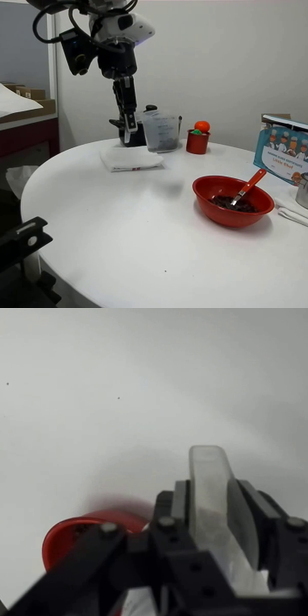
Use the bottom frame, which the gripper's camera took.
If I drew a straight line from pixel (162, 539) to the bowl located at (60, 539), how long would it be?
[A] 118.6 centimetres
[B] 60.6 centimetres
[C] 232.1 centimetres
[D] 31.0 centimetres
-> D
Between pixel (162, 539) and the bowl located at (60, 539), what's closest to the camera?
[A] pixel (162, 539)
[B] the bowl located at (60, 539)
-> A
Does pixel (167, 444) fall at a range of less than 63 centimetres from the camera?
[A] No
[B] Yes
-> B
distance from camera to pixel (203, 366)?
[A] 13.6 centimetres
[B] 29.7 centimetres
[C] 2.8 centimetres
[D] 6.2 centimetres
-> B
